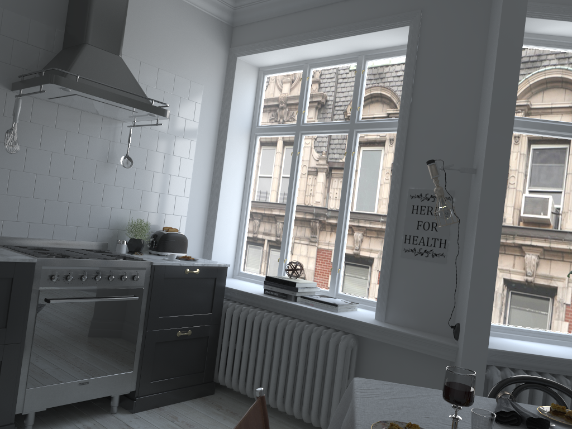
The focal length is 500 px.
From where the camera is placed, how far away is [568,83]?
3331 mm

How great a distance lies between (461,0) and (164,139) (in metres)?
2.45

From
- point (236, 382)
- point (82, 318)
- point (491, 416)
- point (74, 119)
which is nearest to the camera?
point (491, 416)

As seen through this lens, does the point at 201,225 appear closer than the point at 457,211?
No

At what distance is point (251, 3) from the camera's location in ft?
14.2

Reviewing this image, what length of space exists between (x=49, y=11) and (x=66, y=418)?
8.81 ft

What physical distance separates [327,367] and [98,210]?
203 centimetres

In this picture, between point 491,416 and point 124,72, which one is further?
point 124,72

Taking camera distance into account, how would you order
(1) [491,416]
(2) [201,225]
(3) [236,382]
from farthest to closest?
(2) [201,225] → (3) [236,382] → (1) [491,416]

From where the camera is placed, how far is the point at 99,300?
3084 millimetres

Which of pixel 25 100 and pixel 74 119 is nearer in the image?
pixel 25 100

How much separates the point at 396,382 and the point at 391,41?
2451 mm

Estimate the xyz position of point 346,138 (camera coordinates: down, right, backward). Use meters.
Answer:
(-0.63, 0.50, -4.09)

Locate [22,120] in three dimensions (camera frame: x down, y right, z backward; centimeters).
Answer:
(-62, -174, -327)

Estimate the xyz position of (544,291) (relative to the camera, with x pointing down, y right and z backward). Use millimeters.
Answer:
(515, 1720, -3297)

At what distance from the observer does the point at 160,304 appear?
3466 millimetres

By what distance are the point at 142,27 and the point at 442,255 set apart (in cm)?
283

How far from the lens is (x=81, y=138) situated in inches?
141

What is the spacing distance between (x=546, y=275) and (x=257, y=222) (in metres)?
2.43

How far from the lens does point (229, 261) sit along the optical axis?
4668 millimetres

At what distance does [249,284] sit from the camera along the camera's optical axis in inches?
174

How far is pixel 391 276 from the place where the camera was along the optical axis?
3.31 m

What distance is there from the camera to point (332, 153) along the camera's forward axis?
13.7ft
